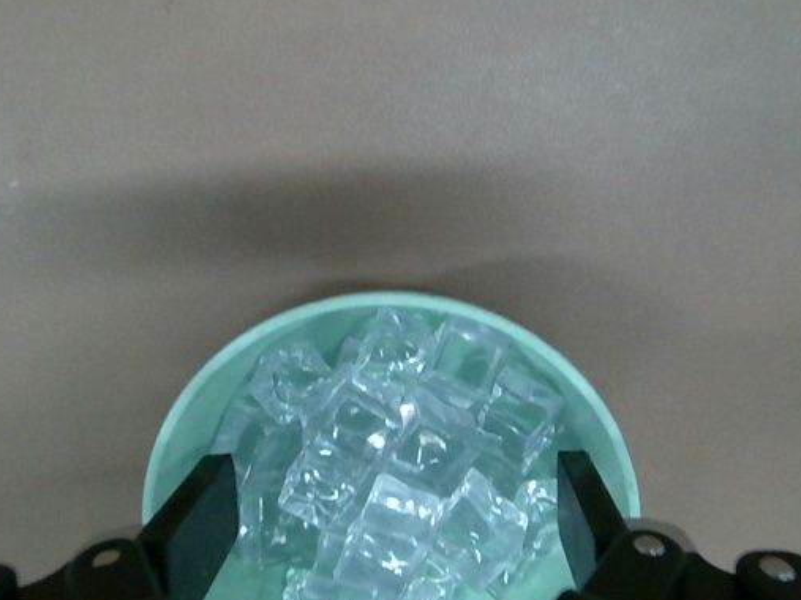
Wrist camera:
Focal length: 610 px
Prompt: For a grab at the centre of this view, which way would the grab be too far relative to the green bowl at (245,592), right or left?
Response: right

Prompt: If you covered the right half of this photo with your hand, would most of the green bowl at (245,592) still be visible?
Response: yes

